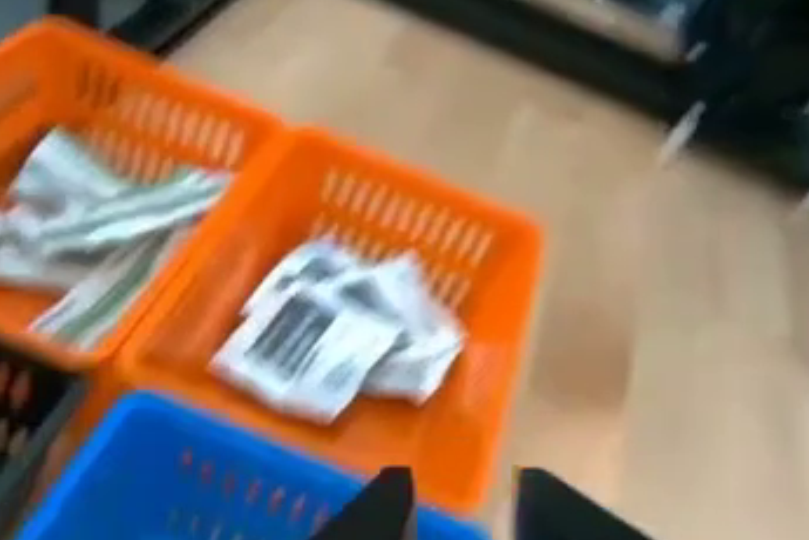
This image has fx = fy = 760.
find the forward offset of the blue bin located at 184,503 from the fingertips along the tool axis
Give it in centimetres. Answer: 11 cm forward.
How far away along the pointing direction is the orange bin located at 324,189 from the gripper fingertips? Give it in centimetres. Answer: 23 cm ahead.
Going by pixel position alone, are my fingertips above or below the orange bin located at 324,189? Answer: In the photo, the fingertips are below the orange bin located at 324,189.
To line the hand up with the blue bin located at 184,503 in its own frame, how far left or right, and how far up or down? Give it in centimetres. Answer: Move the gripper 7 cm to the left and 6 cm down.
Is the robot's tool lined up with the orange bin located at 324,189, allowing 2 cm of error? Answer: Nope.
